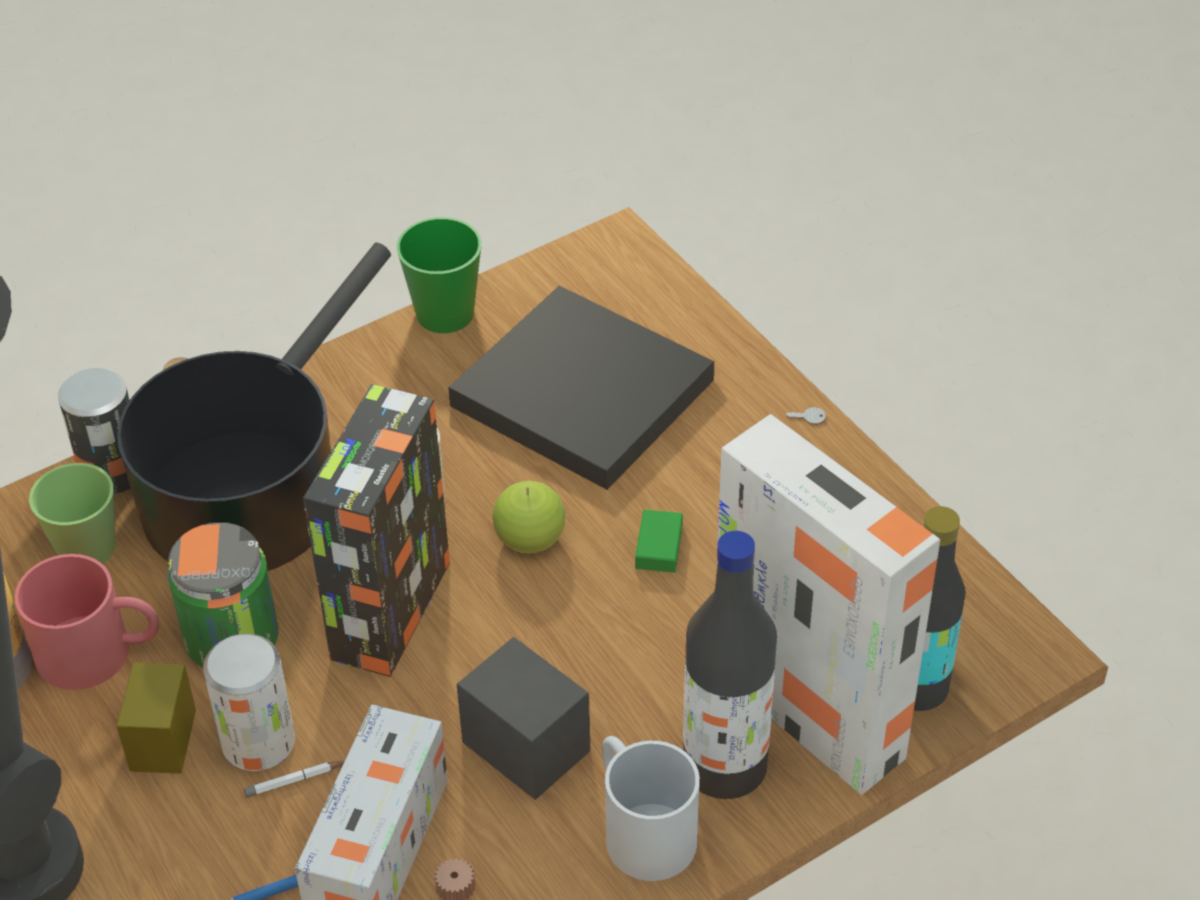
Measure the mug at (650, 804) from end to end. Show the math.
Physical size ≈ 11.9 cm
Opposite edges: (650, 741), (650, 880)
Size in pixels = 880 − 741 = 139 px
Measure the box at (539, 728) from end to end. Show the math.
Physical size ≈ 13.0 cm
Opposite edges: (469, 673), (579, 760)
Size in pixels = √((579 − 469)² + (760 − 673)²) = 140 px
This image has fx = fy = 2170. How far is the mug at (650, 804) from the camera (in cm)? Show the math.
Distance = focal length × physical size / size in pixels = 2170 × 11.9 / 139 = 185.8 cm
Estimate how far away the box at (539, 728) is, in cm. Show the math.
Distance = focal length × physical size / size in pixels = 2170 × 13.0 / 140 = 201.5 cm
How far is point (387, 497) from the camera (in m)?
1.884
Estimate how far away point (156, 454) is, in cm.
217.6
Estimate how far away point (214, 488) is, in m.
2.174
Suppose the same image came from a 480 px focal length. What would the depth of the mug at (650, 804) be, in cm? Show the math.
Distance = focal length × physical size / size in pixels = 480 × 11.9 / 139 = 41.1 cm
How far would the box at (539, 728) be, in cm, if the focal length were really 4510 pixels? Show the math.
Distance = focal length × physical size / size in pixels = 4510 × 13.0 / 140 = 418.8 cm
